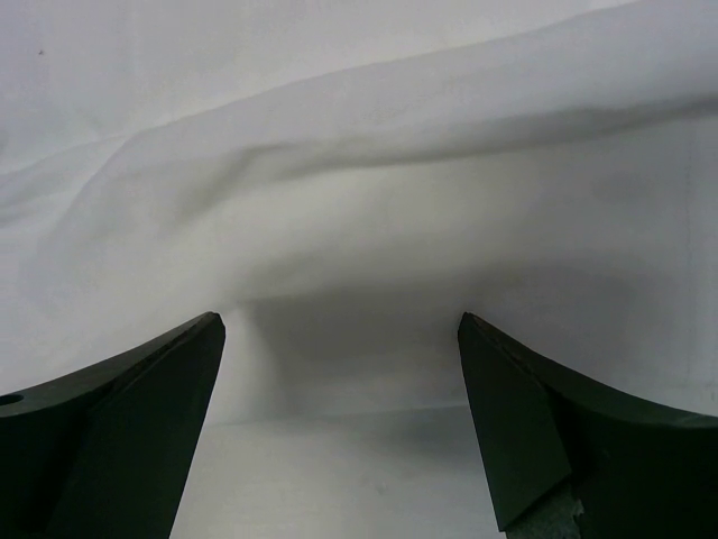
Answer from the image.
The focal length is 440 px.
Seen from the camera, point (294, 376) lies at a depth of 7.0 inches.
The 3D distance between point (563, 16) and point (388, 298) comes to 3.8 inches.
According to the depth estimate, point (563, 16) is 4.5 inches from the camera.
